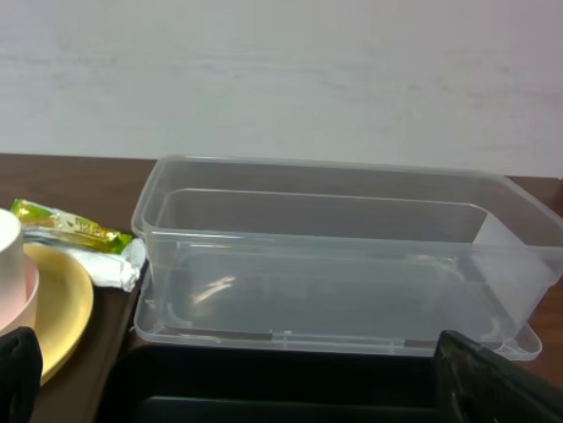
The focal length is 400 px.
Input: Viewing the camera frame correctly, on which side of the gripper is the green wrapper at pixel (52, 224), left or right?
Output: Left
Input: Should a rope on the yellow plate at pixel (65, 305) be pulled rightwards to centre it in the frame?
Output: Yes
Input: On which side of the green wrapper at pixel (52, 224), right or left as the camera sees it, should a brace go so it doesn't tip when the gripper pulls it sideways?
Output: Right
